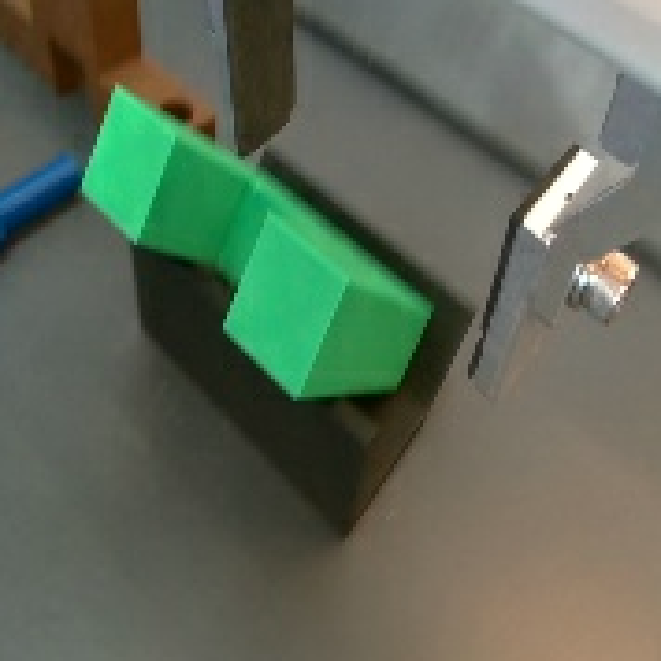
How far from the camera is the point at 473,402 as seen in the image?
27.0cm

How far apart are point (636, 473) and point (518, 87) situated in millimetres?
203

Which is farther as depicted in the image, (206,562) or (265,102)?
(206,562)

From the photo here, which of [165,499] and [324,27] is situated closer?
[165,499]

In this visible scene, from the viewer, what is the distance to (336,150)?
0.36 meters

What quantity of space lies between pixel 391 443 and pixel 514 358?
0.415 ft

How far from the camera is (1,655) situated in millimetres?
186

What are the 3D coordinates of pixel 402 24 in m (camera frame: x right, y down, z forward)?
(0.051, -0.161, 0.408)

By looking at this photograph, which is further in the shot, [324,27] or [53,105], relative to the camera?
[324,27]

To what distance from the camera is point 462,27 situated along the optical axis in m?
0.39

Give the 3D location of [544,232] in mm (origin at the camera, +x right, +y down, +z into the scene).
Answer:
(37, -13, 101)

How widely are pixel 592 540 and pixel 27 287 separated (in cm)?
26.4

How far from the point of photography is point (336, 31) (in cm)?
42.7

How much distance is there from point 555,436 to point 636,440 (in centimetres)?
4.1

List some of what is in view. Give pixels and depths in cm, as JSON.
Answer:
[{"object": "fixture", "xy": [321, 436], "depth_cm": 20.6}]

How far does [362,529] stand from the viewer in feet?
0.75

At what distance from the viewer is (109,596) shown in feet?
0.66

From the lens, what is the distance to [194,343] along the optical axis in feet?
0.78
